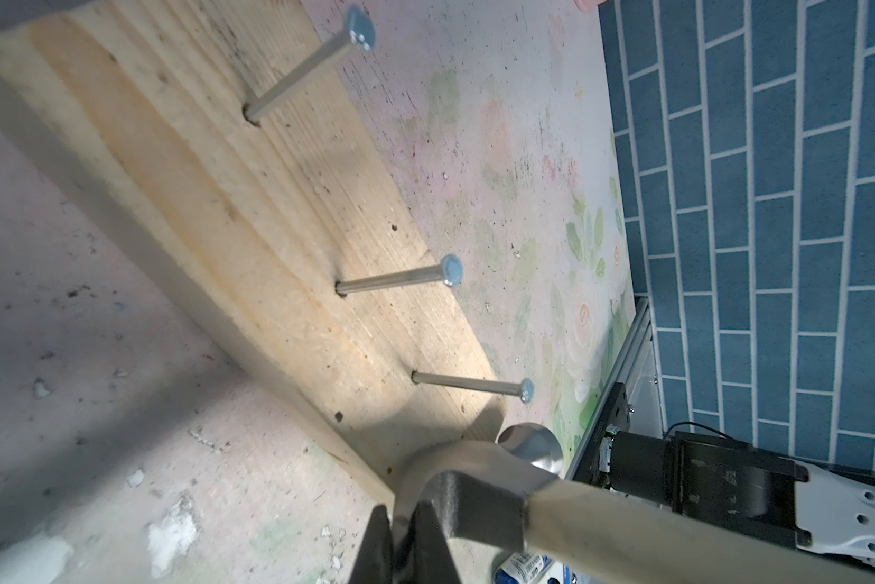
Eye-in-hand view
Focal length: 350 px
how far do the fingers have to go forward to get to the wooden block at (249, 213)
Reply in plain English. Only counting the approach direction, the wooden block at (249, 213) is forward of the fingertip plane by 3.6 centimeters.
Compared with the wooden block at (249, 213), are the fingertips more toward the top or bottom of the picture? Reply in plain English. The fingertips are closer to the bottom edge than the wooden block at (249, 213).
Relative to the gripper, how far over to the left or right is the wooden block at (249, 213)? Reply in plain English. Centering the tool tip on the wooden block at (249, 213) calls for a sideways translation of 4.2 centimeters left.
